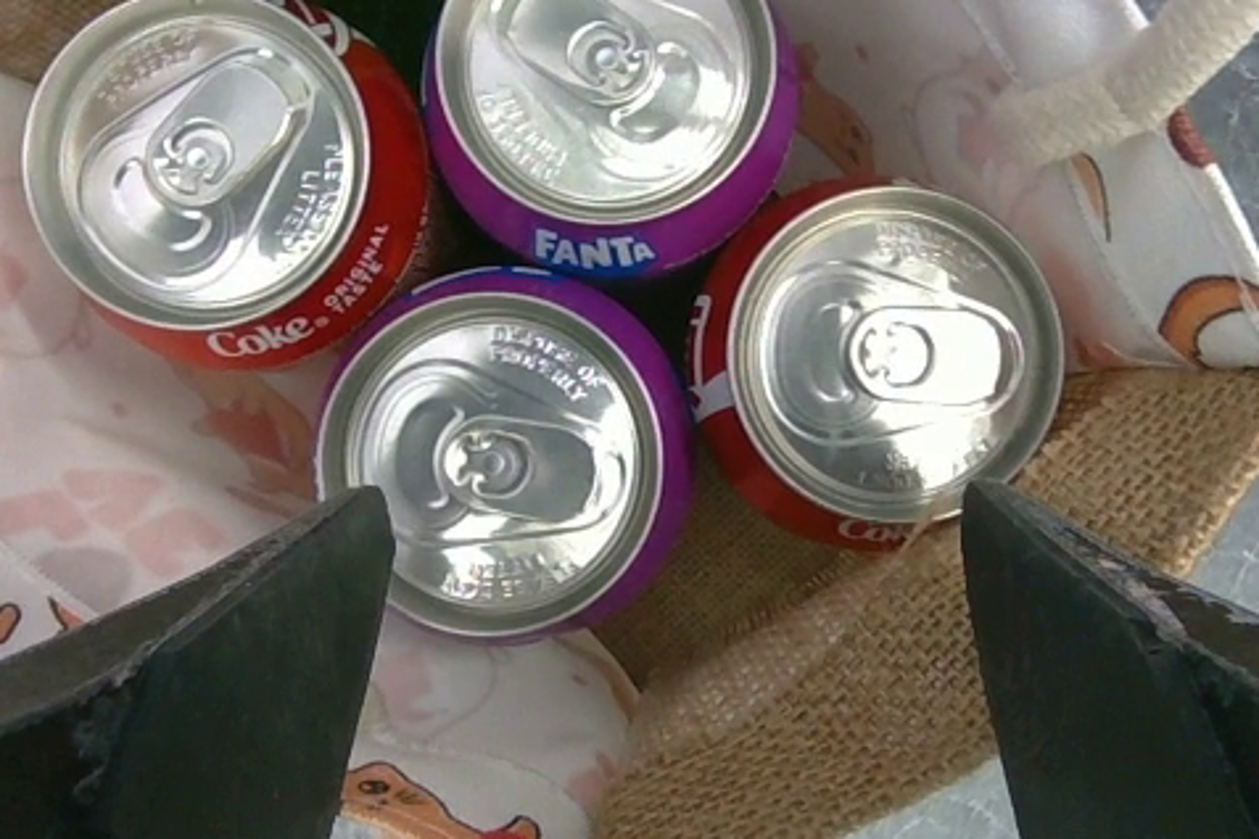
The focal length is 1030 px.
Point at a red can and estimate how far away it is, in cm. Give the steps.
Location: (233, 186)
Endpoints: (112, 11), (349, 331)
Span in pixels = √((349 - 112)² + (331 - 11)²) = 398 px
True span ≈ 6.1 cm
Distance from the camera = focal length · true span / span in pixels = 1030 · 6.1 / 398 = 15.8 cm
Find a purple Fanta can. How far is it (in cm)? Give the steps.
Location: (508, 407)
Endpoints: (414, 291), (609, 613)
Span in pixels = √((609 - 414)² + (613 - 291)²) = 376 px
True span ≈ 6.0 cm
Distance from the camera = focal length · true span / span in pixels = 1030 · 6.0 / 376 = 16.4 cm
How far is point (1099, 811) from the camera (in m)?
0.099
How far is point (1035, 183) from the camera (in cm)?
15.4
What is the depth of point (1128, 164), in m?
0.136
